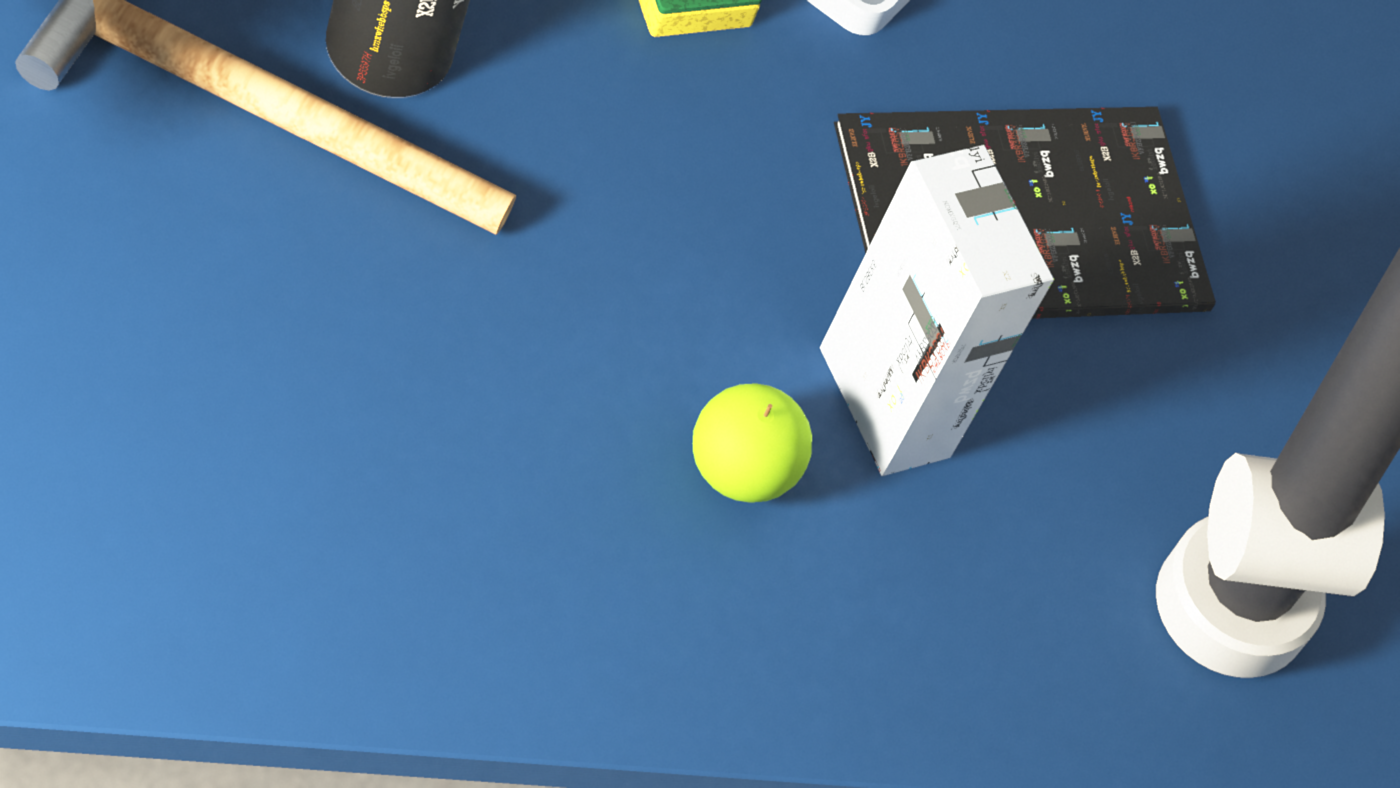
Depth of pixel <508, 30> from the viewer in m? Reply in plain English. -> 2.03 m.
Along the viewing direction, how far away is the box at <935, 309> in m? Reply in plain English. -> Around 1.82 m.
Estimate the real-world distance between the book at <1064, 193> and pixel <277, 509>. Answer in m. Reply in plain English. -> Close to 0.52 m.
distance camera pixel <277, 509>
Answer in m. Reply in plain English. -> 1.83 m.
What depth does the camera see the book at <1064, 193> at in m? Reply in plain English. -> The book at <1064, 193> sits about 2.05 m away.
